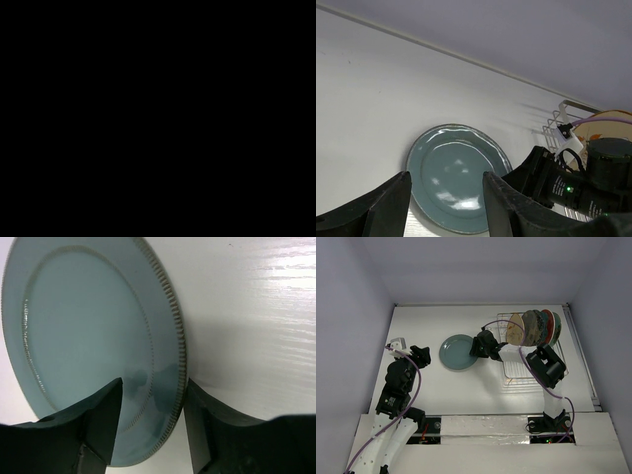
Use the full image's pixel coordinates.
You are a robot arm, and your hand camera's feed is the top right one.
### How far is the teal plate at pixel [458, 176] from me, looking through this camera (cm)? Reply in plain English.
Along the camera's viewing axis, the teal plate at pixel [458, 176] is 45.0 centimeters out.

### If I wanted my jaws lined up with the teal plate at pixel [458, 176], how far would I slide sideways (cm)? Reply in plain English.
The arm's lateral step to align the jaws with the teal plate at pixel [458, 176] is 1.3 centimeters to the right.

